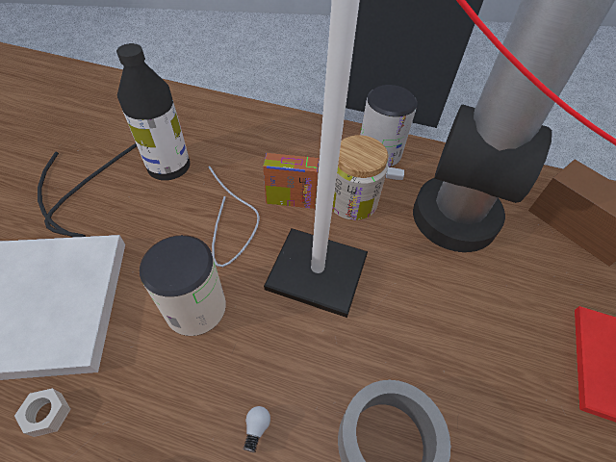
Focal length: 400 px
- I'd like to know which is nearer the camera: the can at [389, 118] or the bulb at [256, 426].
- The bulb
- How far does the can at [389, 118] sit from the nut at [33, 408]?
- About 55.2 centimeters
- I'm trying to figure out if the nut at [33, 408] or pixel [227, 2] is closer to the camera. Which?
- The nut at [33, 408]
- which one is more distant pixel [428, 428] or pixel [433, 144]
- Pixel [433, 144]
- Estimate depth: pixel [344, 419].
- About 38.4 centimeters
- So how much further back is pixel [12, 144] than pixel [599, 375], then?
- About 20.8 centimeters
